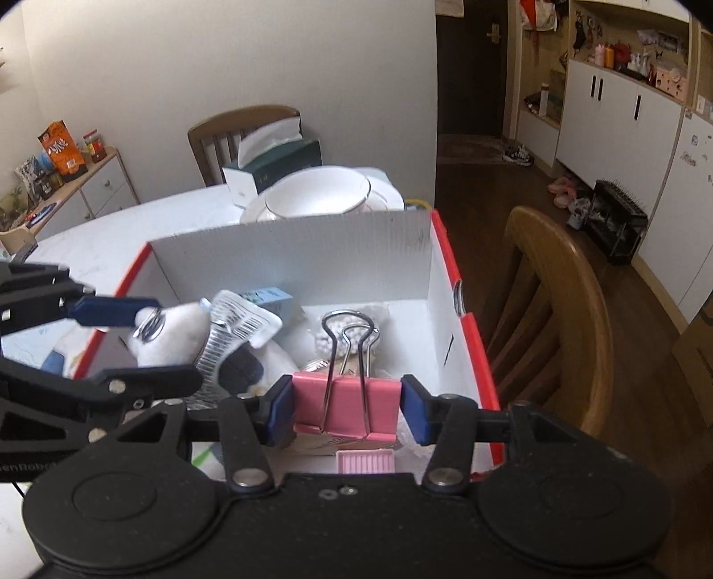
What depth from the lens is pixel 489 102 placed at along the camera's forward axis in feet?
7.626

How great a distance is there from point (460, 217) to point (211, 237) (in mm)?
1686

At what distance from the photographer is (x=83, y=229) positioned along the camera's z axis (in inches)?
23.03

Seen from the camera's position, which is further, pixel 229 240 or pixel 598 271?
pixel 598 271

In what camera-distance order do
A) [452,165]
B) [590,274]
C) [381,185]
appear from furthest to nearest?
[452,165]
[381,185]
[590,274]

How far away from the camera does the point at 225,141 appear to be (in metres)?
1.084

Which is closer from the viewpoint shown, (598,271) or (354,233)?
(354,233)

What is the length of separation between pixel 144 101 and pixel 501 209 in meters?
1.909

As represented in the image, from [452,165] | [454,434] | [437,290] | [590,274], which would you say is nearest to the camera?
[454,434]

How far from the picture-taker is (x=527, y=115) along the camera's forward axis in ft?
6.928

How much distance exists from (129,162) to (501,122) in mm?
2885

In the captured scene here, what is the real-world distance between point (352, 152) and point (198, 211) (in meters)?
0.819

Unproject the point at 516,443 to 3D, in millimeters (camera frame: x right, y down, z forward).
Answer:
(40, 33, 67)

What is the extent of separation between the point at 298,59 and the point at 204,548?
1231 mm

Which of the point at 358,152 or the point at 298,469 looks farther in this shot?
the point at 358,152

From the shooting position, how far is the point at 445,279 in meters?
0.231

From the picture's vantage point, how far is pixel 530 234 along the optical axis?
0.409 m

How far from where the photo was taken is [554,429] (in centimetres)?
7.1

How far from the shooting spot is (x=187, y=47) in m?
0.788

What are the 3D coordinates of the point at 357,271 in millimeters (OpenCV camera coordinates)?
(7, -31, 312)

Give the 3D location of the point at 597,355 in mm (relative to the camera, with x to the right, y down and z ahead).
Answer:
(222, 45, 235)

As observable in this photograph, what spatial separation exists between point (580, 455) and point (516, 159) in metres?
2.742

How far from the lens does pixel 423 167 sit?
1241 mm
